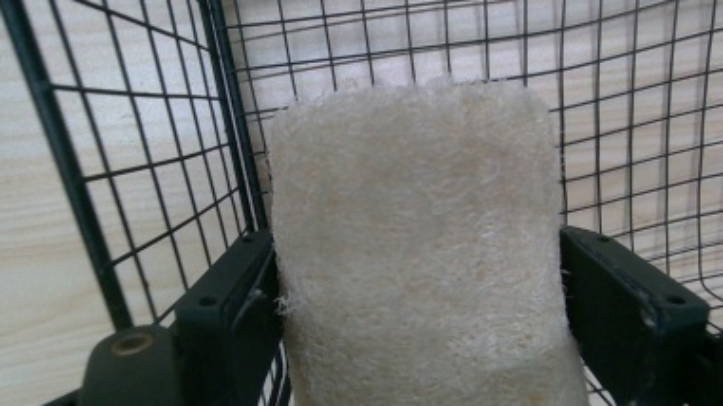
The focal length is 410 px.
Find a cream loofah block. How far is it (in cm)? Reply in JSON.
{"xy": [435, 369], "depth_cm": 7.2}
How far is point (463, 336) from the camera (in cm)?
7.2
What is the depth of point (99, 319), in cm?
15.0
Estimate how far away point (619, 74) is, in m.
0.14
